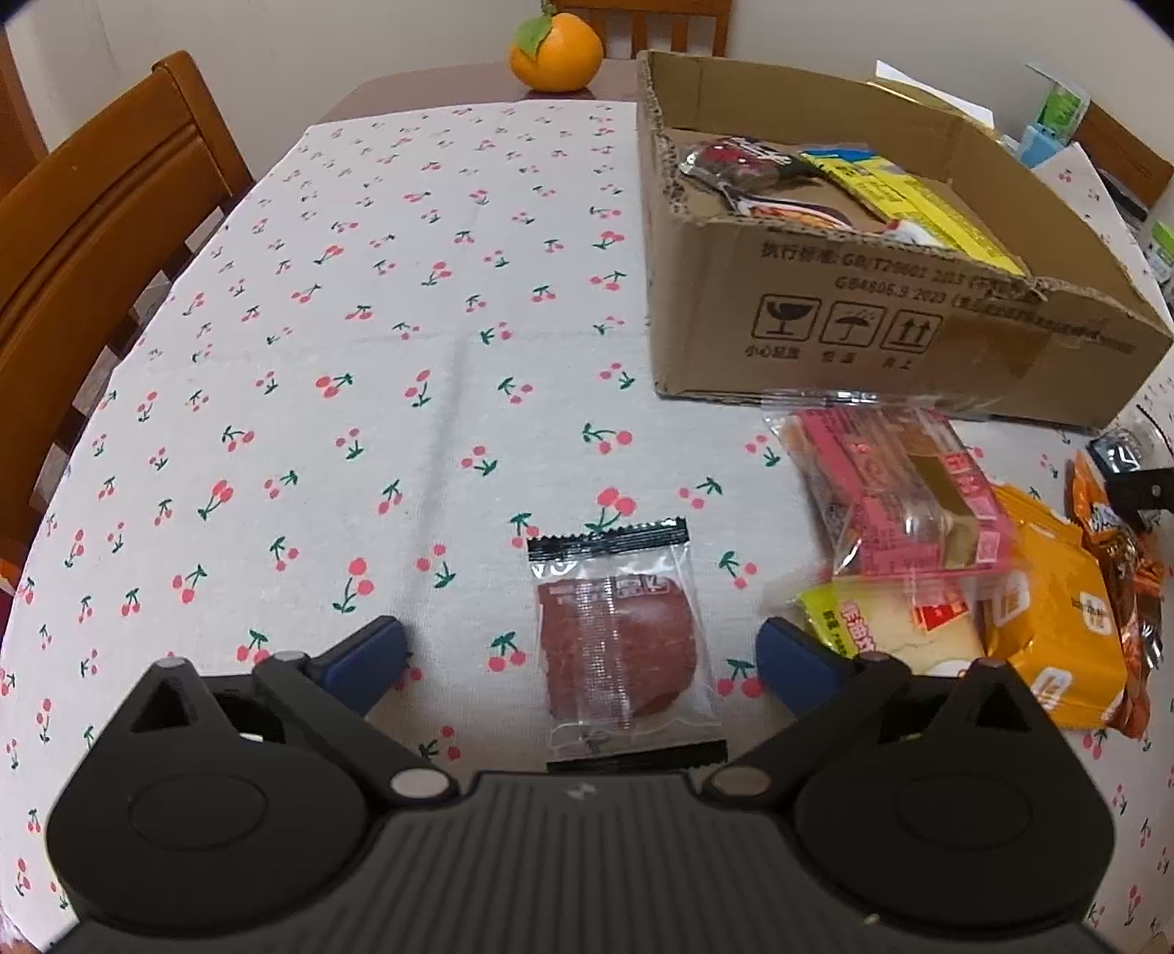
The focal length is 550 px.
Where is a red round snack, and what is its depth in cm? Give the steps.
Position in the image: (617, 641)
Edges: (546, 657), (695, 647)
Size in the image = sqrt((695 - 546)**2 + (657 - 647)**2) = 149 px
Physical size ~ 3.9 cm
Depth = focal length * physical size / size in the image = 550 * 3.9 / 149 = 14.4 cm
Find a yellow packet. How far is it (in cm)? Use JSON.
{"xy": [1045, 601], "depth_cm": 12.1}
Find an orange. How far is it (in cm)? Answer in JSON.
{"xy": [569, 57], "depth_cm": 34.8}
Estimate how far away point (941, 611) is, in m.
0.134
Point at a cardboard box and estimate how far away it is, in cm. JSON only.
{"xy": [752, 306], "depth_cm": 15.6}
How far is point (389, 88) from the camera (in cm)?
42.9
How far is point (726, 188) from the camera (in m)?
0.235
